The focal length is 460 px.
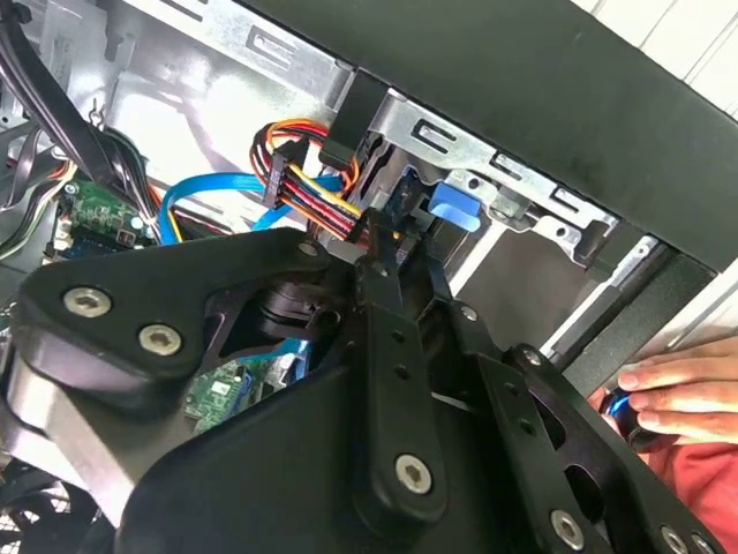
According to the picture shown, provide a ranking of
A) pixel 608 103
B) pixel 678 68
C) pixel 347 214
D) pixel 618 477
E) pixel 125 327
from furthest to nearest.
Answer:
pixel 678 68
pixel 347 214
pixel 608 103
pixel 618 477
pixel 125 327

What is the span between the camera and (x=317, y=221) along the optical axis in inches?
6.10

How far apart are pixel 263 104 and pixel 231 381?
218mm

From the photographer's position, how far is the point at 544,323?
0.581 ft

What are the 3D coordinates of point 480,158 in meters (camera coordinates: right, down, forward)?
(0.032, -0.032, 0.128)

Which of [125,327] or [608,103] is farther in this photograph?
[608,103]

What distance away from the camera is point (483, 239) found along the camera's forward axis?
158 millimetres

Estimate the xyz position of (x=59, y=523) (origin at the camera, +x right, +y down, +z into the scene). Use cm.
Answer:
(-22.4, 18.1, 33.0)

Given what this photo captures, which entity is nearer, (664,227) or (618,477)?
(618,477)

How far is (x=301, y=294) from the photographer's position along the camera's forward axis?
0.109 metres

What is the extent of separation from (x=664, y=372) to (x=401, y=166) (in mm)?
338

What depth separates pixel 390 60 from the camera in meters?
0.110

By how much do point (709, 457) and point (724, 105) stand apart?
0.516 metres

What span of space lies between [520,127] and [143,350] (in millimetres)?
102

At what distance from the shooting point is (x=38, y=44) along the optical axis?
0.203 meters

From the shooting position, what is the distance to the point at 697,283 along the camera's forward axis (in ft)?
0.479

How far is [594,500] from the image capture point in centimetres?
9.1

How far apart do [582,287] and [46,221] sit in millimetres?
323

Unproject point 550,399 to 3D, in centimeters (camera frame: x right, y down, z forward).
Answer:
(4.3, 2.9, 10.7)

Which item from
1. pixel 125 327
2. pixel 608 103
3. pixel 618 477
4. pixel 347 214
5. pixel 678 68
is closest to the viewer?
pixel 125 327

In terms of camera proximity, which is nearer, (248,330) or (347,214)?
(248,330)

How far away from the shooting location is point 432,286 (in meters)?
0.135

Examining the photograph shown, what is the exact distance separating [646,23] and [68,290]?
32.5 centimetres
